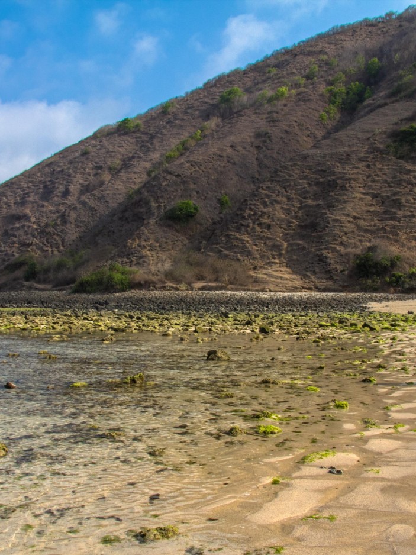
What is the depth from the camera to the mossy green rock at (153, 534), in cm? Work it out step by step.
Edge pixels: (133, 536), (178, 531)
Real size across the view: about 31.3 cm
Size in pixels = sqrt((178 - 133)^2 + (536 - 531)^2) = 45 px
Focal length: about 560 px
Depth = focal length * real size / size in pixels = 560 * 31.3 / 45 = 389.5 cm
